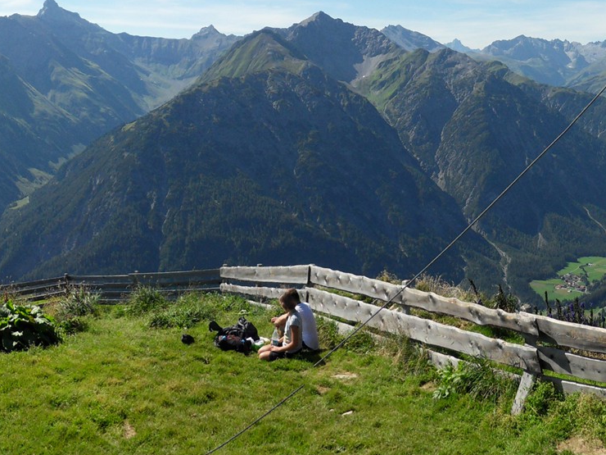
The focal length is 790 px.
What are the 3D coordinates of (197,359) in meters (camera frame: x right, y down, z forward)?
(-2.08, 2.68, 16.81)

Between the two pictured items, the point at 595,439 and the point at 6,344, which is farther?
the point at 6,344

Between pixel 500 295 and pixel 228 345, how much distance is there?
5961 millimetres

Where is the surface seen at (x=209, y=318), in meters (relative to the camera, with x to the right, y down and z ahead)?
(-2.27, 2.26, 20.54)

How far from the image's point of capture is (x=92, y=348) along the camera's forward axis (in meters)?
17.5

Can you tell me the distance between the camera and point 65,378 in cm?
1541

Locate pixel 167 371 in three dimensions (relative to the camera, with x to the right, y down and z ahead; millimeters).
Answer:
(-2553, 2771, 15992)

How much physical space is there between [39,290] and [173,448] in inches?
786

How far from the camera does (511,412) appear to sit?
12.5m

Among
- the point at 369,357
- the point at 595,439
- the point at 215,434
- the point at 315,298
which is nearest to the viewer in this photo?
the point at 595,439

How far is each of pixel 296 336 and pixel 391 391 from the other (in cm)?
307

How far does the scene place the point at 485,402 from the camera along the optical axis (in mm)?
13038

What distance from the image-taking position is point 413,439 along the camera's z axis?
12.5 meters

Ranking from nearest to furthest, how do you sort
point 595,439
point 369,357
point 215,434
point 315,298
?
point 595,439 < point 215,434 < point 369,357 < point 315,298

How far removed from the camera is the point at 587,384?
39.6 ft

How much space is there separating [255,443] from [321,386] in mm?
2527

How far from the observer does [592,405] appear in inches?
459

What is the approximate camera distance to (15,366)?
16.1 meters

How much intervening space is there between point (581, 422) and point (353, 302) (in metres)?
6.78

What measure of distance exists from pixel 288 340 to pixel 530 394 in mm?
5871

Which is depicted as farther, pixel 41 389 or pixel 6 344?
pixel 6 344

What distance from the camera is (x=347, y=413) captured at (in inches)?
542
